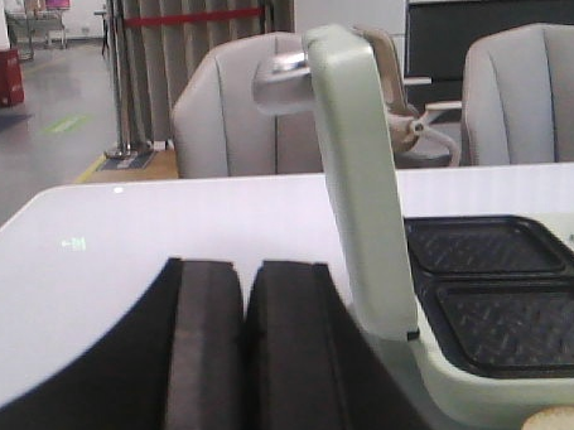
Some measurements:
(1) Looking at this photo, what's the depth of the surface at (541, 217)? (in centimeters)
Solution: It's about 59.1 cm away.
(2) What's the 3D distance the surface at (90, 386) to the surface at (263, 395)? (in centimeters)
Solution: It comes to 2.1 cm.
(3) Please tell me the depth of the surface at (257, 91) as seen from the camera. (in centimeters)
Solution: Looks like 37.2 cm.
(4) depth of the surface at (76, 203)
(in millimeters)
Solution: 846 mm or so.
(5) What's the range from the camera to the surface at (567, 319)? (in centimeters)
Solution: It's 43.8 cm away.
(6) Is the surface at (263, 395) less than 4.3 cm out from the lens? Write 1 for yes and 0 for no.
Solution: 0
